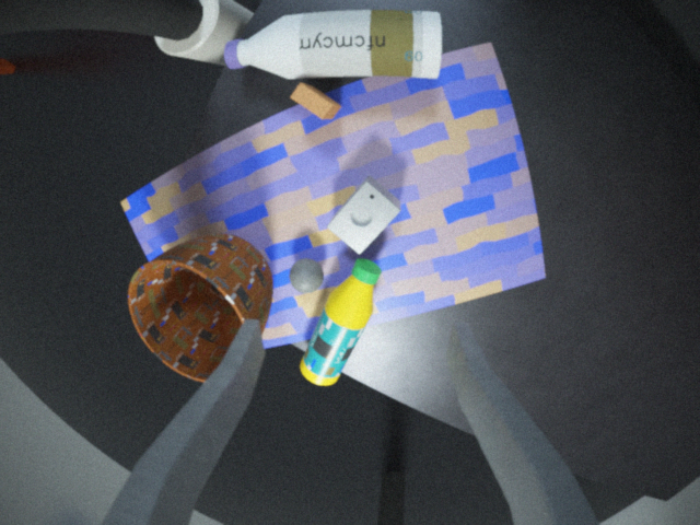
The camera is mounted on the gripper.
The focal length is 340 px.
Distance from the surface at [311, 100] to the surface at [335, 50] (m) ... 0.049 metres
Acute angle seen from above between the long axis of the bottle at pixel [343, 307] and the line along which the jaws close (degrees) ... 69 deg
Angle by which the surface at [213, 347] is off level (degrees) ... 84 deg
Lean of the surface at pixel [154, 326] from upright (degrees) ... 2 deg
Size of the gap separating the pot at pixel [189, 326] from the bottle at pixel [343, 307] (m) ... 0.057 metres
